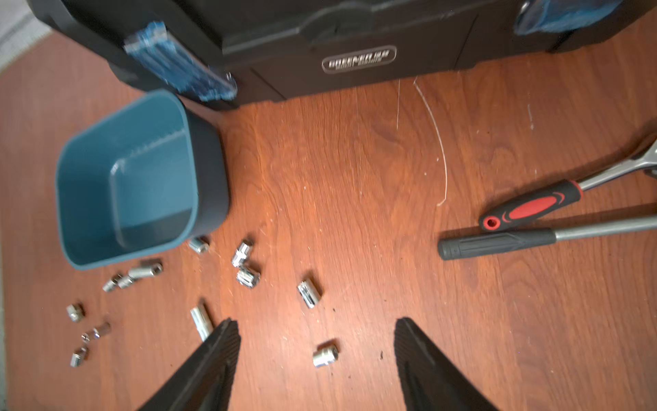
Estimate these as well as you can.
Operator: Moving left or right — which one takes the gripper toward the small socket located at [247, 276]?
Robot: left
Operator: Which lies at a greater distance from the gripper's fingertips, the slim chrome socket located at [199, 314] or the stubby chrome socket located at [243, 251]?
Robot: the slim chrome socket
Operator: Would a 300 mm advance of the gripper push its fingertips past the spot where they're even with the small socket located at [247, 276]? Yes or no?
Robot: yes
